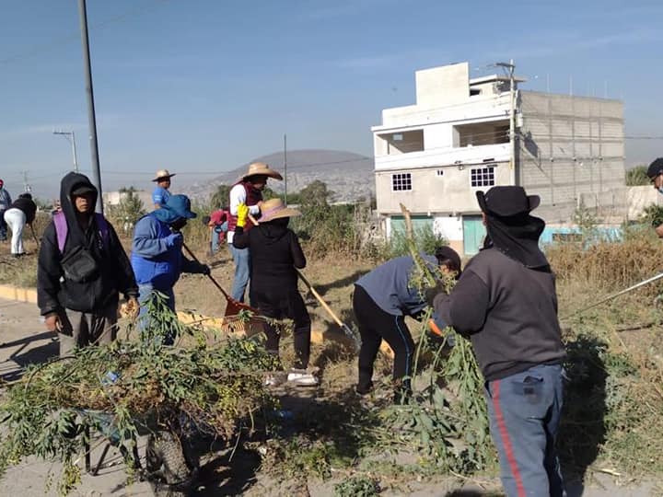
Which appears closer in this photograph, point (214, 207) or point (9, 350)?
point (9, 350)

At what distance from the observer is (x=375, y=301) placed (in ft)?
15.7

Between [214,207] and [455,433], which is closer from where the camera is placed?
[455,433]

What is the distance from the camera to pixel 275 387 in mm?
5317

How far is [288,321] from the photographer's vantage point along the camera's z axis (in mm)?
4710

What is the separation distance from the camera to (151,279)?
5.31 m

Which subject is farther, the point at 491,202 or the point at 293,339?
the point at 293,339

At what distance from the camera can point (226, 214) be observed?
8.63 m

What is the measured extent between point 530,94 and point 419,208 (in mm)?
13053

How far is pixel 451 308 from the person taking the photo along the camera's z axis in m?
2.96

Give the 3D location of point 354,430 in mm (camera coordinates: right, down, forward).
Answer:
(153, 1197, 4343)

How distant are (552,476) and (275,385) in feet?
8.45

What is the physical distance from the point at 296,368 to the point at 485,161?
49.5 metres

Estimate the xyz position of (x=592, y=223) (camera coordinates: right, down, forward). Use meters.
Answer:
(3.62, -0.35, 9.31)

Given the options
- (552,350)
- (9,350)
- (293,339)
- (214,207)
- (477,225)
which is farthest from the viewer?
(477,225)

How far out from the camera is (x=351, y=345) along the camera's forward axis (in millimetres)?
6425

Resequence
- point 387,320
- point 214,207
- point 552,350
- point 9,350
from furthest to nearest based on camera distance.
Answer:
point 214,207 → point 9,350 → point 387,320 → point 552,350

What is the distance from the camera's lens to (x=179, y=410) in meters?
3.33

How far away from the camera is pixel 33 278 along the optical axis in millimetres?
10894

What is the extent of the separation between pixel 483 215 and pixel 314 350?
12.1 feet

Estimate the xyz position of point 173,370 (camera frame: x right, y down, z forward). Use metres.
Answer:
(-0.78, 0.60, 3.21)

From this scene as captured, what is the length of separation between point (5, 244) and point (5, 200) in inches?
45.1

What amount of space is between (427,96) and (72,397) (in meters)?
57.7
